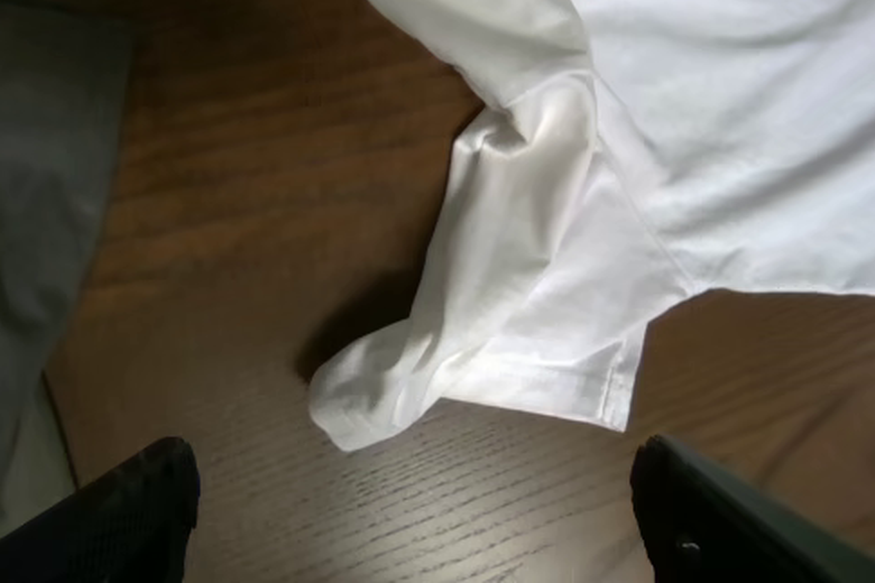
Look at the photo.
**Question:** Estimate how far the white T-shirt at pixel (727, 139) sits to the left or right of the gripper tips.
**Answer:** 151 millimeters right

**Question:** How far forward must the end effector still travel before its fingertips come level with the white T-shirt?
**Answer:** Roughly 209 millimeters

